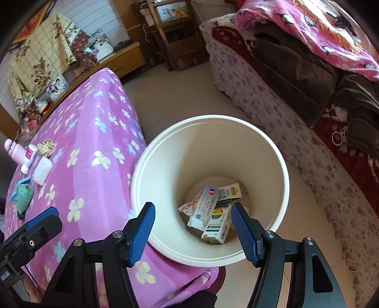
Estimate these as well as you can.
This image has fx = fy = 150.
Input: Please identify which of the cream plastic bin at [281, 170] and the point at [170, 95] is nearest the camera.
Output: The cream plastic bin at [281, 170] is closer to the camera.
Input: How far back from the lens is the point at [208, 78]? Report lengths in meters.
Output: Somewhere near 0.951 m.
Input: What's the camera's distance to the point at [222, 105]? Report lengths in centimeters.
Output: About 78.3 cm from the camera.
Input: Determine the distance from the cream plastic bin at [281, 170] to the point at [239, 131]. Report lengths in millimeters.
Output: Somewhere around 111 mm.
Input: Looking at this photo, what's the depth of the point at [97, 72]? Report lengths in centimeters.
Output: Close to 48.9 cm.
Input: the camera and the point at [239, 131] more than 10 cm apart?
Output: yes
